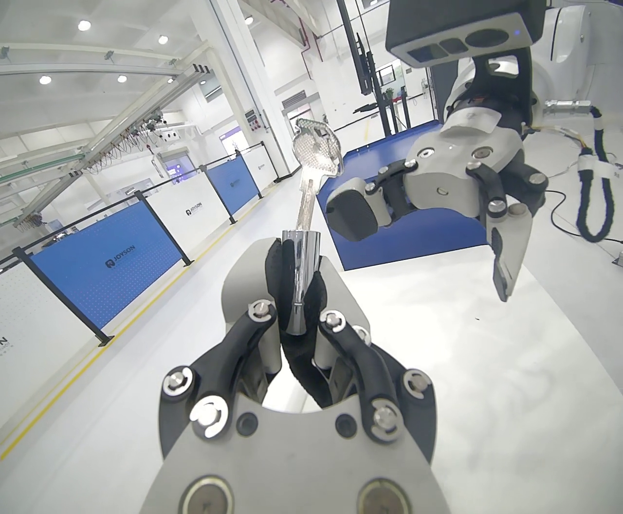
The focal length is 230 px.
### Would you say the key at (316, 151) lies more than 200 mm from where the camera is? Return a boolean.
false

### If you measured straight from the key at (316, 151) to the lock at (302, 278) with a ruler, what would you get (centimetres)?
Around 6.7 cm.

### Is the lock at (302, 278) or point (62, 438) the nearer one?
The lock at (302, 278), by the look of it.

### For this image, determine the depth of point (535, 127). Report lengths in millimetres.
Roughly 161 mm from the viewpoint.

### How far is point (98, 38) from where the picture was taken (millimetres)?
About 3509 mm.

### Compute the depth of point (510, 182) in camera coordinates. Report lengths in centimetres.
Around 13.9 cm.

